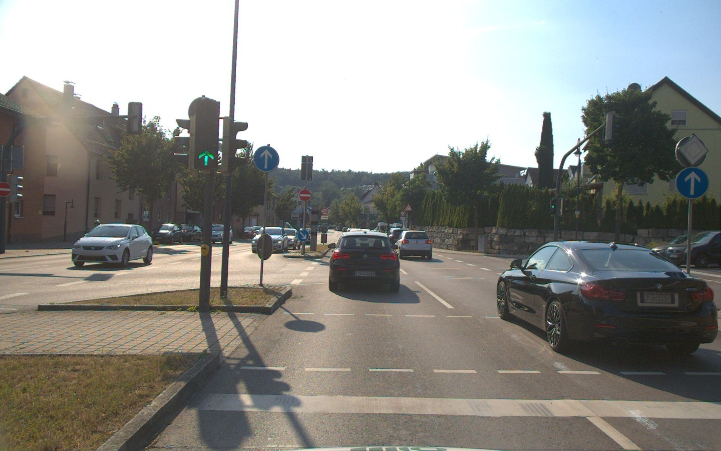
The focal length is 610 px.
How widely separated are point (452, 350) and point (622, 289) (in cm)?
219

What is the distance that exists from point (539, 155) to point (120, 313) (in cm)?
5925

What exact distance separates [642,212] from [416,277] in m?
25.2

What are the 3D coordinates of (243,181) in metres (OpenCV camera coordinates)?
(-14.68, -4.55, 72.09)

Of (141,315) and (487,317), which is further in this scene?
(487,317)

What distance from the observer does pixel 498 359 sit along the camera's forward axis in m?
7.29

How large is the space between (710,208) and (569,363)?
35997mm

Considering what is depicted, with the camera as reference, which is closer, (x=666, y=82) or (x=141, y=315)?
(x=141, y=315)

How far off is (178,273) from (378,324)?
11183 mm

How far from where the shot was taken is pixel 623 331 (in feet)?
22.0

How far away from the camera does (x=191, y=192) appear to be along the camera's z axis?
57.6 meters

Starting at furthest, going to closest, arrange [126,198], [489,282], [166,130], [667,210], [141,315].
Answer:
[126,198] → [166,130] → [667,210] → [489,282] → [141,315]

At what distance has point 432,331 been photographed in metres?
9.18

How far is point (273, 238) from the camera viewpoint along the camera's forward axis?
35621mm

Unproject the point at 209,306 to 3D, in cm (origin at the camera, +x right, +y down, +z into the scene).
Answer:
(-274, 141, 1057)

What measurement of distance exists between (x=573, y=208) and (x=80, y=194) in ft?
109

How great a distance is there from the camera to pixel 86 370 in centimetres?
580

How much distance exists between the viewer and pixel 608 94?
36726mm

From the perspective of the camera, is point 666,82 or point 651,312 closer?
point 651,312

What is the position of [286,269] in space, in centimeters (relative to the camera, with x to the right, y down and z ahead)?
(-286, 163, 2172)

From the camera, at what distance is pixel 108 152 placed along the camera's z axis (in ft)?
150

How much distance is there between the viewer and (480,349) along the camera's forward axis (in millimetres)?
7786

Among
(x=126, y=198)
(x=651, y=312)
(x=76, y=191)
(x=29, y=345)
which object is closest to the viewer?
(x=651, y=312)
